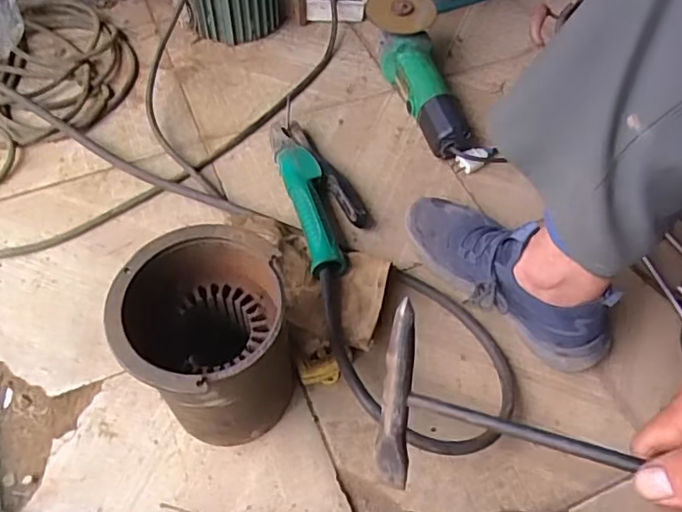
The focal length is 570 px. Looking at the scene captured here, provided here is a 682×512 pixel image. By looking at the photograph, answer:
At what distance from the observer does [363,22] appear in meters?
0.960

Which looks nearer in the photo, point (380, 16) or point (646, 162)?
point (646, 162)

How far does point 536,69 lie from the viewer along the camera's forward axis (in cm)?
46.4

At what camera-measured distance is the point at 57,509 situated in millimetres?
539

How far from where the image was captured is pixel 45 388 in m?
0.605

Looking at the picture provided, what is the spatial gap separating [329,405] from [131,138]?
1.588 feet

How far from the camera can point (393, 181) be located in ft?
2.504

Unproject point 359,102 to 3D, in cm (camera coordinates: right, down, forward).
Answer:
(2.8, -23.2, 86.4)

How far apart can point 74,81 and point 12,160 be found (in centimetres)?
16.8

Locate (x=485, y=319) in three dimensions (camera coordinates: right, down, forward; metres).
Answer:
(0.164, 0.072, 0.649)

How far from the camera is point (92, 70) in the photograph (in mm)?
883

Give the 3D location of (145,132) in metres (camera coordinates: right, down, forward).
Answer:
(-0.278, -0.176, 0.817)

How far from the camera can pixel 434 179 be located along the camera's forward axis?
770 millimetres

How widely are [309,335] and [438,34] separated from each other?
2.023 feet

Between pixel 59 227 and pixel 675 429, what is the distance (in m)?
0.690

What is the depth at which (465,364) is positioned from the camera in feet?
2.046

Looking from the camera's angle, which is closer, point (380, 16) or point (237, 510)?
point (237, 510)

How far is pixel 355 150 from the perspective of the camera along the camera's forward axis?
31.56 inches

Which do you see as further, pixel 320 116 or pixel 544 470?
pixel 320 116

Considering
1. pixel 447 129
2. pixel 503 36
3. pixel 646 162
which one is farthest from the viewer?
pixel 503 36

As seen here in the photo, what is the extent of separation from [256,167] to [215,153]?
67 millimetres

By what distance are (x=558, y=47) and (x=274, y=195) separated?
15.73 inches

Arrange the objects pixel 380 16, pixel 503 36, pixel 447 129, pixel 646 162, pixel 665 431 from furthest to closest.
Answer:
pixel 503 36, pixel 380 16, pixel 447 129, pixel 646 162, pixel 665 431
